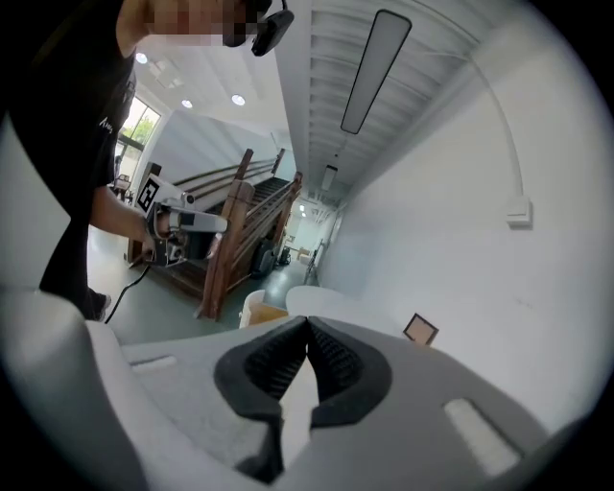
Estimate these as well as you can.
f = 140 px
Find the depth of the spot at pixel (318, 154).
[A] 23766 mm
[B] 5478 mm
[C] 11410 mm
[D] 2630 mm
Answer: D
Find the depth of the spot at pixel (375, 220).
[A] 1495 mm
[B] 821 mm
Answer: A
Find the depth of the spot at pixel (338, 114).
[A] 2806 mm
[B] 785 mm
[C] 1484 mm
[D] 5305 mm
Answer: C
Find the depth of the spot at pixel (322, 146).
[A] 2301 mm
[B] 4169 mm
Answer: A
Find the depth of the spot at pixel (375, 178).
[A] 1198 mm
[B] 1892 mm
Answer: B
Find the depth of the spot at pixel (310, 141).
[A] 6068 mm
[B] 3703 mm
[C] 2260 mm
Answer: C
